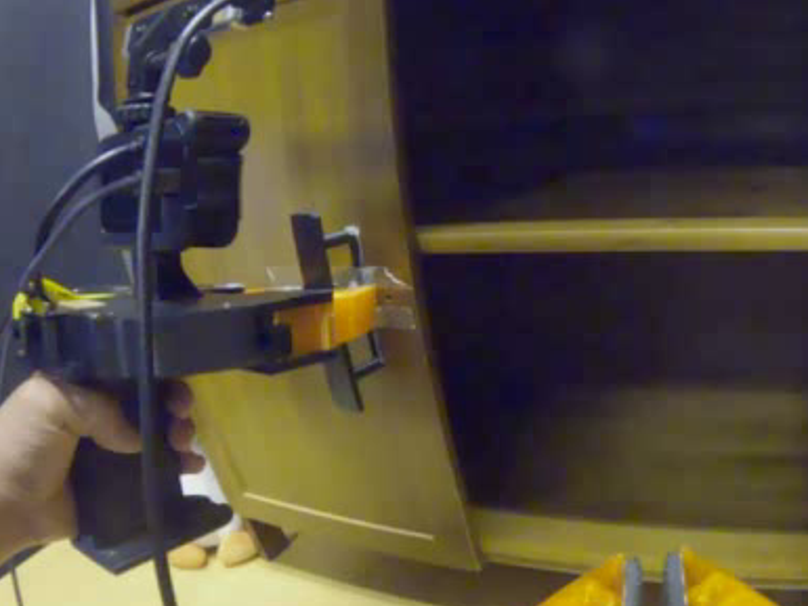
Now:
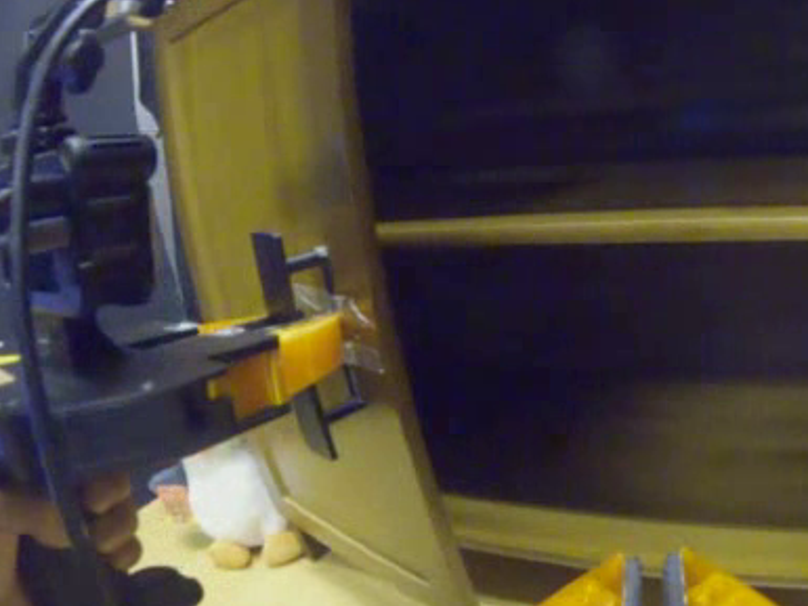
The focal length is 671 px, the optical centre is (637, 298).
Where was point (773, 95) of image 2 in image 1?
[721, 106]
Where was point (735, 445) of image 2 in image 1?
[680, 449]
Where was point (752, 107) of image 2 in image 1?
[700, 118]
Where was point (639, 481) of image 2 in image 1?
[604, 484]
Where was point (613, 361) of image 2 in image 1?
[564, 366]
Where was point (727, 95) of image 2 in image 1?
[675, 106]
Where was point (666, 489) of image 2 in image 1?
[628, 492]
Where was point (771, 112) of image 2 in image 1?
[718, 122]
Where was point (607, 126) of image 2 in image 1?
[558, 135]
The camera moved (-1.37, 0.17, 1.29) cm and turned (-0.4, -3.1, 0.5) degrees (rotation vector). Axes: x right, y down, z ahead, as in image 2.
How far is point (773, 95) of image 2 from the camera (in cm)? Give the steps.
Match in image 1: (721, 106)
Lens distortion: too large to triangulate
Estimated depth: about 53.1 cm
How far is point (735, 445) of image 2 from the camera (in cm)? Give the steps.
Match in image 1: (680, 449)
Lens distortion: too large to triangulate
Estimated depth: about 56.2 cm
